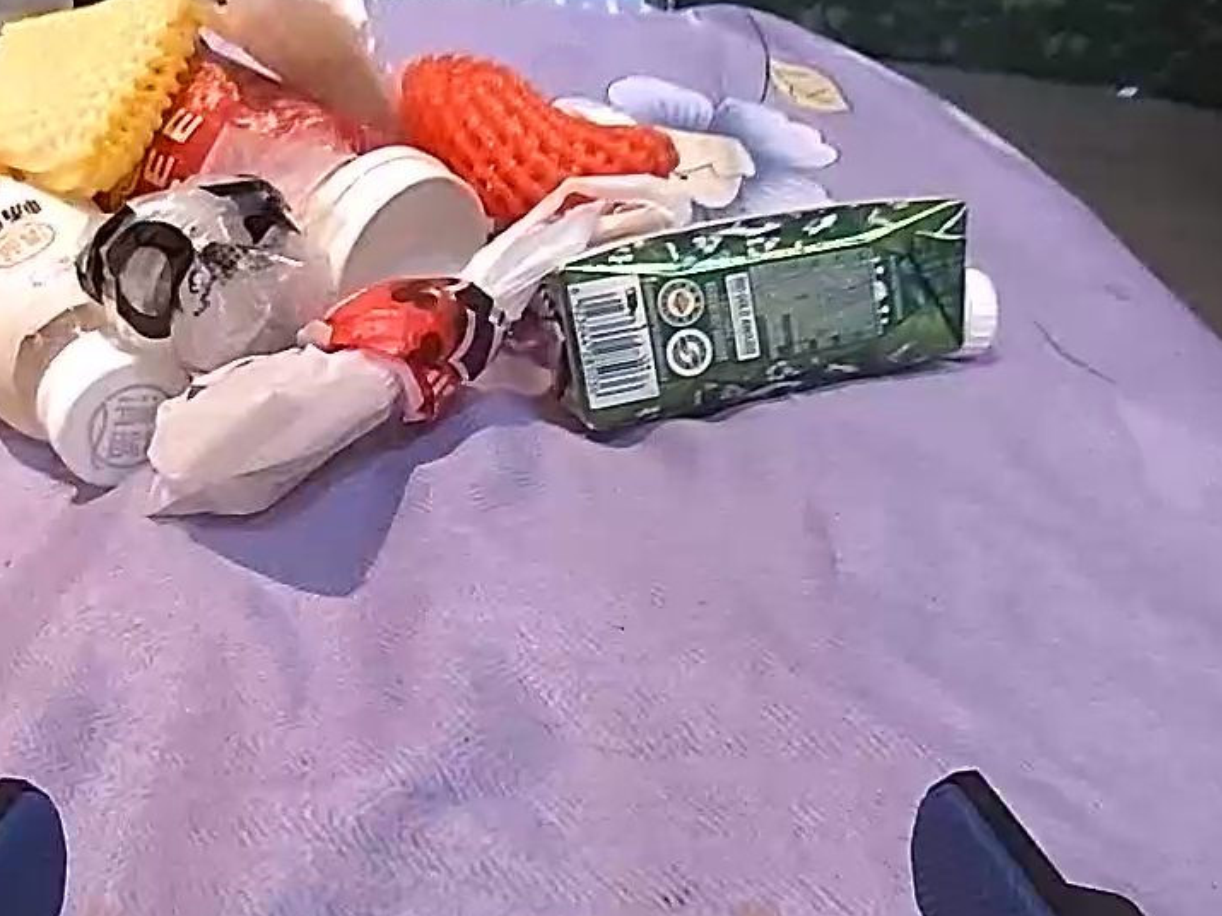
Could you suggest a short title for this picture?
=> Assorted Items on a Purple Cloth
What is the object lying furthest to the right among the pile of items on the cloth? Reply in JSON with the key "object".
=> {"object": "green drink carton with a white cap"}
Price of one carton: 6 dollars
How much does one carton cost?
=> One carton costs 6 dollars.
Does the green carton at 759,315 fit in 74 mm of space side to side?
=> Yep
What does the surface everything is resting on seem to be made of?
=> It seems to be made of soft purple fabric.
